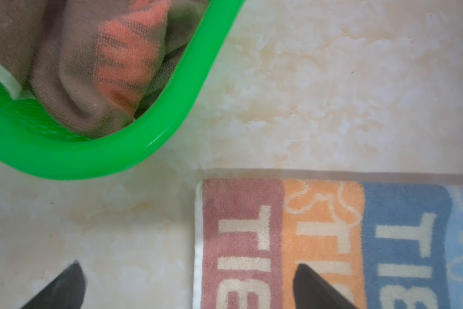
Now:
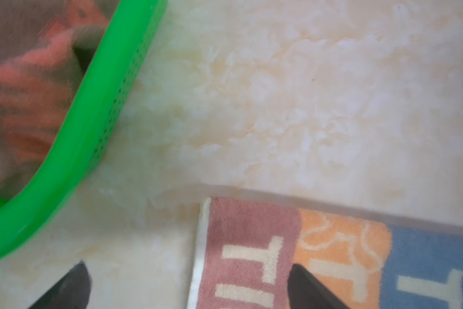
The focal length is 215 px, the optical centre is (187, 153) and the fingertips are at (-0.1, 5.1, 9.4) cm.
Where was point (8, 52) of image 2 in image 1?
[108, 13]
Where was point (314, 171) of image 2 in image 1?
[350, 152]
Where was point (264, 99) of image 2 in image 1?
[307, 85]
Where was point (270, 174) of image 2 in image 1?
[311, 151]
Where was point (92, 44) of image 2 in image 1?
[178, 14]
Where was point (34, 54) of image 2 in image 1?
[138, 14]
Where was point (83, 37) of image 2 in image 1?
[174, 6]
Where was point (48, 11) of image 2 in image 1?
out of view
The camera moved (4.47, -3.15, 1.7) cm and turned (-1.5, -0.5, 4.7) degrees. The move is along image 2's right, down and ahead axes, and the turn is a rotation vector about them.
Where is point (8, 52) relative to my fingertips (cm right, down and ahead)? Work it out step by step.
Same point in image 1: (108, 13)
Lens distortion: small
With the camera's turn undone = (108, 13) rotated by (1.5, 0.5, -4.7) degrees = (97, 12)
Shift in x = 97 - 8 = 89 px
Pixels from centre = 97 - 187 = -90 px
Depth = (focal length × move right - pixels from centre × move ahead) / shift = (215 × 4.47 - (-90) × 1.7) / 89 = (961.05 - (-153)) / 89 = 1114.05 / 89 = 12.5 cm
Right of the camera ≈ -10.4 cm
Down from the camera ≈ -5.5 cm
Offset = (right, down, depth) - fingertips = (-10.4, -5.5, 12.5) - (-0.1, 5.1, 9.4) = (-10.3, -10.6, 3.1) cm
Between the fingers? no
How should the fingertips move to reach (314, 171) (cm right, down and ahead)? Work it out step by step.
Same point in image 1: (350, 152)
Lens distortion: small
With the camera's turn undone = (350, 152) rotated by (1.5, 0.5, -4.7) degrees = (352, 133)
Shift in x = 352 - 314 = 38 px
Pixels from centre = 352 - 187 = 165 px
Depth = (focal length × move right - pixels from centre × move ahead) / shift = (215 × 4.47 - 165 × 1.7) / 38 = (961.05 - 280.5) / 38 = 680.55 / 38 = 17.9 cm
Right of the camera = (x - centre x) × depth / focal length = (314 - 187) × 17.9 / 215 = 10.6 cm
Down from the camera = (y - centre y) × depth / focal length = (171 - 153) × 17.9 / 215 = 1.5 cm
Offset = (right, down, depth) - fingertips = (10.6, 1.5, 17.9) - (-0.1, 5.1, 9.4) = (10.7, -3.6, 8.5) cm
Between the fingers? no
